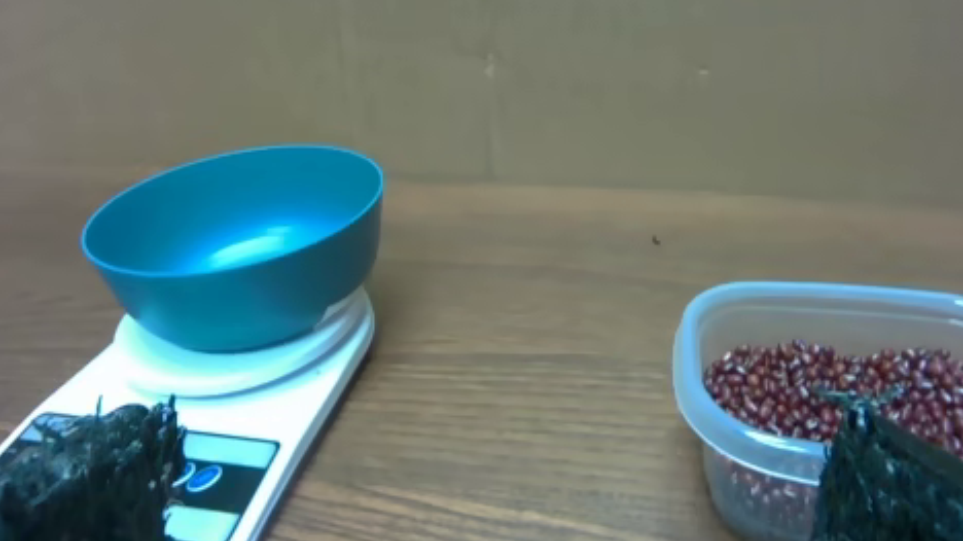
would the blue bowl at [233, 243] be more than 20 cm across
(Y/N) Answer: N
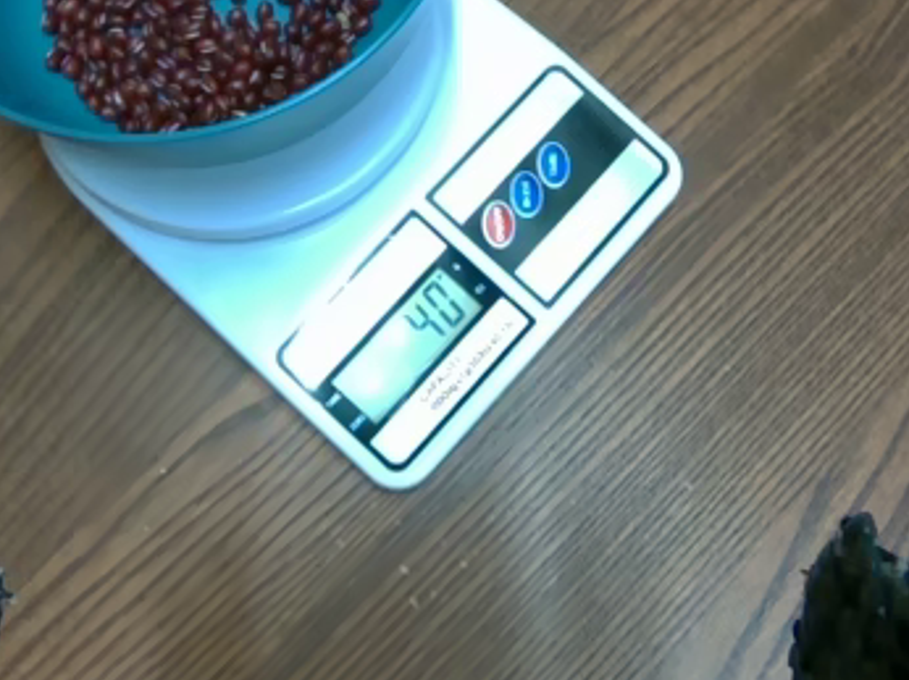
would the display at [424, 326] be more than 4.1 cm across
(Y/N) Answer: N
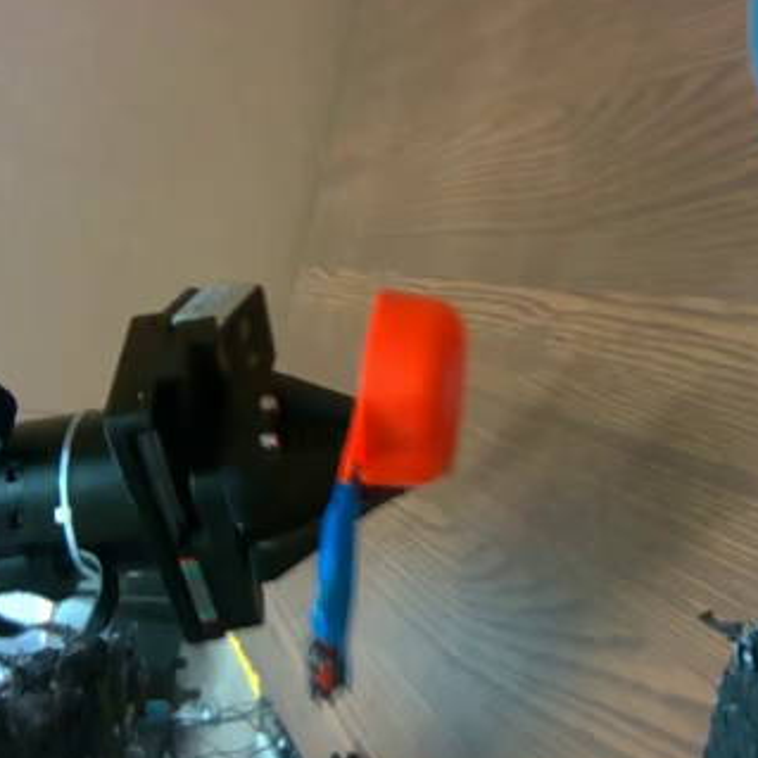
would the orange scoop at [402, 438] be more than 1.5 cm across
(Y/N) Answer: Y
